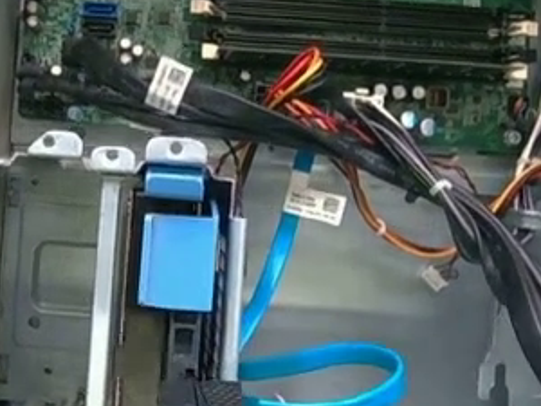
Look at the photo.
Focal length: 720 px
Determine the distance from the surface at (150, 269) to the surface at (143, 222).

~0.014 meters

What's the spatial distance between the surface at (383, 9) and the surface at (294, 246)?

~0.122 meters

Judging from the image, how far is the surface at (184, 356) from the surface at (105, 33)?

~0.177 meters

Which one's nearer, the surface at (184, 356) or the surface at (105, 33)?

The surface at (184, 356)

which of the surface at (143, 222) and the surface at (383, 9) does the camera see from farther away

The surface at (383, 9)

